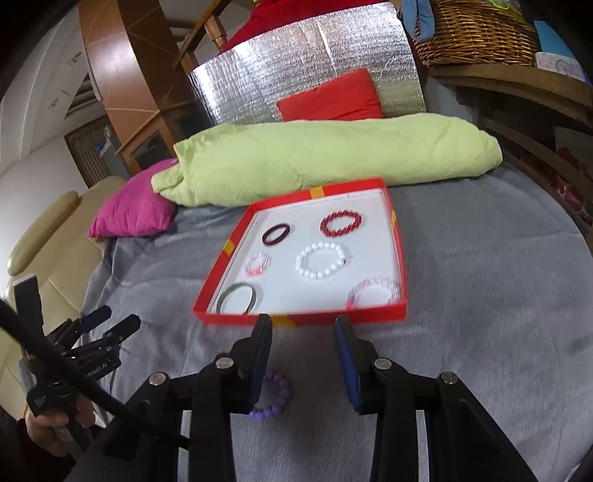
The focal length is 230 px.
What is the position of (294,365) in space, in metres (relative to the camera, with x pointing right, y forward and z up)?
(-0.006, 0.211, -0.104)

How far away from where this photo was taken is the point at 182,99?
0.806 metres

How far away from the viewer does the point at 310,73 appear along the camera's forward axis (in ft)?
2.342

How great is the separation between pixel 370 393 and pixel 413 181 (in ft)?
1.307

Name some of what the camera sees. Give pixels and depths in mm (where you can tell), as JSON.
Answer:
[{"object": "rolled green blanket", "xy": [326, 156], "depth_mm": 384}, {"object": "red jewelry tray", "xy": [398, 260]}, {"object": "grey bed", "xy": [482, 297], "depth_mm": 185}, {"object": "purple bead bracelet", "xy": [280, 397]}]

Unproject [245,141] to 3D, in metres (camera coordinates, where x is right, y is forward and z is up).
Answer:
(-0.124, 0.445, 0.265)

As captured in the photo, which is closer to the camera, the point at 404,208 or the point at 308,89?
the point at 404,208

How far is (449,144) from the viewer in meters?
0.299

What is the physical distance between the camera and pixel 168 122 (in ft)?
2.513

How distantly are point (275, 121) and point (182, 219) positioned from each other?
628 mm

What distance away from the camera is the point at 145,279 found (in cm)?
48.7

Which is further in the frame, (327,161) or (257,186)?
(257,186)

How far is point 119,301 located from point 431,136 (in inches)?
32.18

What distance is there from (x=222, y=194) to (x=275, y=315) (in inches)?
14.64

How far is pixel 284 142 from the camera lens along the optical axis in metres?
0.408

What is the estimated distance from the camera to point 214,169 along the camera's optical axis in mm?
468

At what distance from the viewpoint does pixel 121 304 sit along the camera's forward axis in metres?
0.451

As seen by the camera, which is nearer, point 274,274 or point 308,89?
point 274,274
